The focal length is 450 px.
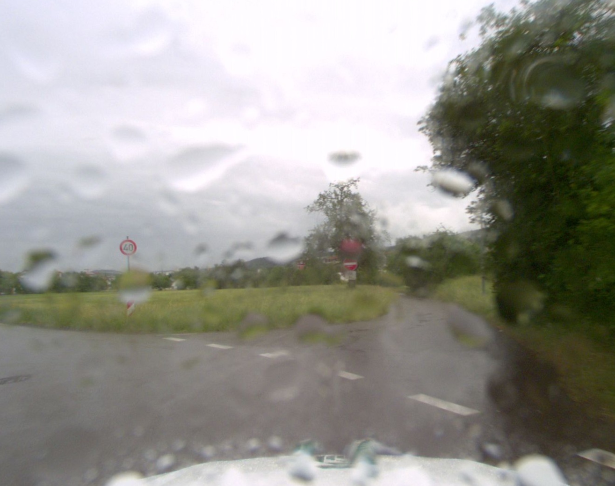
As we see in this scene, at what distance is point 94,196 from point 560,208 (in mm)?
15002

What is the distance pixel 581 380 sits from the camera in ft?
17.7

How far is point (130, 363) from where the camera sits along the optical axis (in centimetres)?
957

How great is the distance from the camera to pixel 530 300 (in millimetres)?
11854

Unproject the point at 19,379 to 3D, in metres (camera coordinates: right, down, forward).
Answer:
(-5.19, 2.46, 8.28)

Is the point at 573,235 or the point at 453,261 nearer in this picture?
the point at 573,235

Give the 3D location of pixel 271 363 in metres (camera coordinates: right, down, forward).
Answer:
(-0.68, 2.29, 8.60)

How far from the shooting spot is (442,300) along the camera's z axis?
28.1 meters

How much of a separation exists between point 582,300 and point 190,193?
46.4 feet

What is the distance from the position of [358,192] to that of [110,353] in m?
27.4

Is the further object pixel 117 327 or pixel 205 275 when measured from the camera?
pixel 205 275

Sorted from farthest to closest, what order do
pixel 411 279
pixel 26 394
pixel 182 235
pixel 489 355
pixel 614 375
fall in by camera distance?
pixel 411 279
pixel 182 235
pixel 489 355
pixel 26 394
pixel 614 375

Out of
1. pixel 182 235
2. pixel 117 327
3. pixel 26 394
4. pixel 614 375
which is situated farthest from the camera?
pixel 182 235

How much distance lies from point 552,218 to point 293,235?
1336 cm

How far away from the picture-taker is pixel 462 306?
67.6 ft

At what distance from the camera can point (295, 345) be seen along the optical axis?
10841mm

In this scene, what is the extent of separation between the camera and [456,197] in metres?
12.9

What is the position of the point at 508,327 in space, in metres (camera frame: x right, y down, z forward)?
(5.43, 2.26, 11.82)

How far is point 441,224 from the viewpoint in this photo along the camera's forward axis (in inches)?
1564

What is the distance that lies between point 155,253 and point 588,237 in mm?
14571

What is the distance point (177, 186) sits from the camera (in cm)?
1758

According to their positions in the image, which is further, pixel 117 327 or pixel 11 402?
pixel 117 327

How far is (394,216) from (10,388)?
15.0 metres
